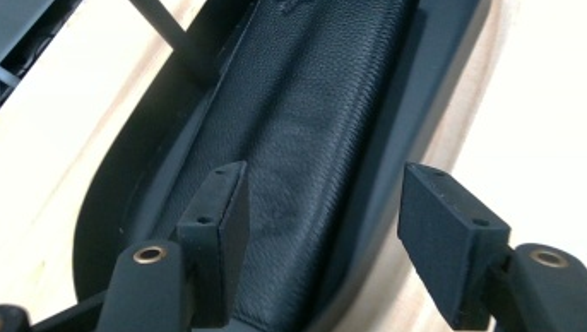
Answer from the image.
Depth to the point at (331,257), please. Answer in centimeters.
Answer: The depth is 15.8 cm.
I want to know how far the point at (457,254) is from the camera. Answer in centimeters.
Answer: Roughly 7.6 cm from the viewpoint.
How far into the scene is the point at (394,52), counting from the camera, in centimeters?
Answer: About 18.7 cm.
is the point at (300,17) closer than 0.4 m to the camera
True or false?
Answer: True.
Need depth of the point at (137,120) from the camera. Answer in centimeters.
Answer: It's 21.4 cm away.
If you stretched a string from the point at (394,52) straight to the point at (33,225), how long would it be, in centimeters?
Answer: 25.8 cm
